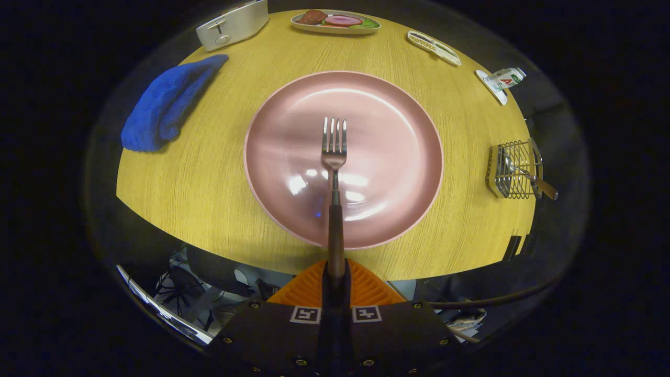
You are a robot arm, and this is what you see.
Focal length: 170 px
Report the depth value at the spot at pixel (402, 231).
14.5 centimeters

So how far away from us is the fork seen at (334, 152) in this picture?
15.5 centimeters

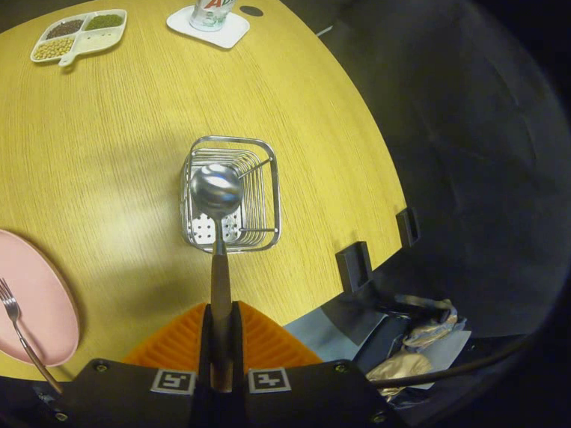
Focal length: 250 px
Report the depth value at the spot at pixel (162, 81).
25.9 centimeters

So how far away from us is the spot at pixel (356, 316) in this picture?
131.0 centimeters

